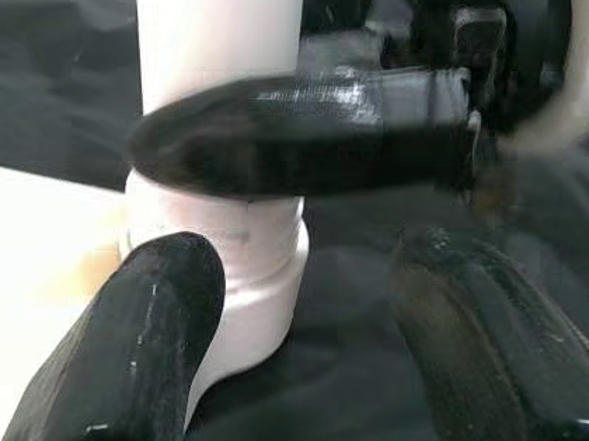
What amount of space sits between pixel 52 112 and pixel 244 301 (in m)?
0.185

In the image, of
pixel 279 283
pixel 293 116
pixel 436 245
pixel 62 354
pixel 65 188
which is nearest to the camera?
pixel 62 354

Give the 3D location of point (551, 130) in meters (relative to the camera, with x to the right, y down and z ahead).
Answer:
(0.064, -0.022, 0.146)

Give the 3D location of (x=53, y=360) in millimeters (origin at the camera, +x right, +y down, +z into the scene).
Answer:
(-27, 16, 63)

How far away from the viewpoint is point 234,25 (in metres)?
0.122

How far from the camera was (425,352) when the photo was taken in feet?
0.277

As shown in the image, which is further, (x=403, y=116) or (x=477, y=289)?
(x=403, y=116)

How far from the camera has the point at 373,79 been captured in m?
0.124

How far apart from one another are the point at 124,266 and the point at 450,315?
47 mm

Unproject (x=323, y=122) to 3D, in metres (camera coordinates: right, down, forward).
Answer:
(0.006, -0.020, 0.118)

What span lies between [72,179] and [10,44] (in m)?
0.158

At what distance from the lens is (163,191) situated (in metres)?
0.138

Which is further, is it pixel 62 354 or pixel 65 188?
pixel 65 188

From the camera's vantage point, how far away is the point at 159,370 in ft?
0.203

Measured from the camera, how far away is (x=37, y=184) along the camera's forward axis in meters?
0.222

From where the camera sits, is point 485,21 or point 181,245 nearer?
point 181,245

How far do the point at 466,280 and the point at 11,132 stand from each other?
0.833 ft

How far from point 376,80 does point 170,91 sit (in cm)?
4.7

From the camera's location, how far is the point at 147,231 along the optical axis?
0.150m

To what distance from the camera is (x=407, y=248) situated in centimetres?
9.4

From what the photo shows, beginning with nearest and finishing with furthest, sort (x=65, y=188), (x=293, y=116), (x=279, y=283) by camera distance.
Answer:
(x=293, y=116)
(x=279, y=283)
(x=65, y=188)

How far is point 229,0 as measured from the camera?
0.120m

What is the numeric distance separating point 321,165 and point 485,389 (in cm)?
6.4
